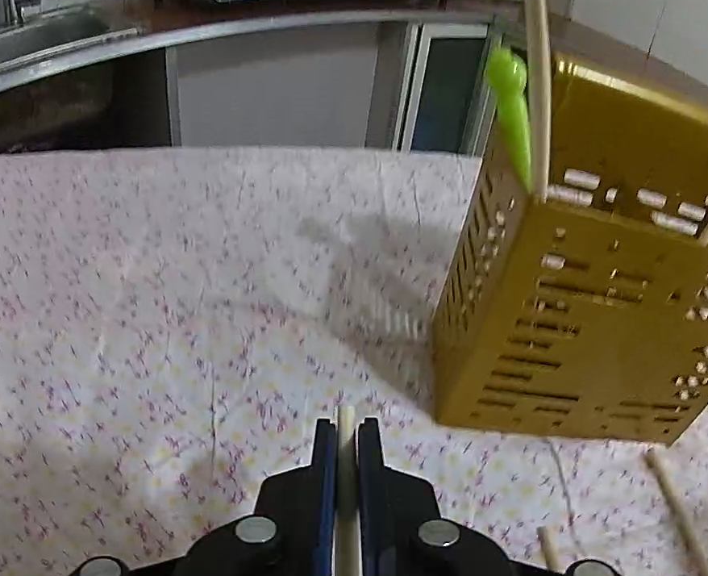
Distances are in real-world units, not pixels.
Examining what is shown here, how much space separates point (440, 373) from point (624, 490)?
0.12 metres

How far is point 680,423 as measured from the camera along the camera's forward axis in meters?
0.23

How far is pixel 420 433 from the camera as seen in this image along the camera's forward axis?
224 mm

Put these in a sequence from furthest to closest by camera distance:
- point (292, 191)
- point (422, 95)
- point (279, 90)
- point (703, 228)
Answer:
1. point (422, 95)
2. point (279, 90)
3. point (292, 191)
4. point (703, 228)

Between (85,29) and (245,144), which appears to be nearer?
(85,29)

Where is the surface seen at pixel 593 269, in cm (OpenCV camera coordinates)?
(8.9, -0.8, 17.2)

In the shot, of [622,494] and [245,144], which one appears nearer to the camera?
[622,494]

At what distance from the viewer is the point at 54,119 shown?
74.5 cm

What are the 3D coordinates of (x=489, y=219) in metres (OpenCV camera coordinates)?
(0.057, -0.029, 0.204)

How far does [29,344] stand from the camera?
23.4 cm

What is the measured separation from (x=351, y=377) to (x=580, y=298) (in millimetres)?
117

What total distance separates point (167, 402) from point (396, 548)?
179mm

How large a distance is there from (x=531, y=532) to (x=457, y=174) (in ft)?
1.01

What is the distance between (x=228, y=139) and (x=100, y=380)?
2.868 feet

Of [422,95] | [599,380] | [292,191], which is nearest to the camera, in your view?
[599,380]

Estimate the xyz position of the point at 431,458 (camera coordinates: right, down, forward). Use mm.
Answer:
(36, 79, 219)

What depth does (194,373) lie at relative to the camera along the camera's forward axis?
0.24 metres

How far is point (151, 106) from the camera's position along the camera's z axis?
86.0 centimetres

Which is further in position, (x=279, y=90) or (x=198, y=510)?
(x=279, y=90)

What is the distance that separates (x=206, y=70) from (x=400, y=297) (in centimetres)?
76.6

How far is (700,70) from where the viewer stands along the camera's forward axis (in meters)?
1.26

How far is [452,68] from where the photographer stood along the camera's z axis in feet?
4.16

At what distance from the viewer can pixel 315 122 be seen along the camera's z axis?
1.16 meters
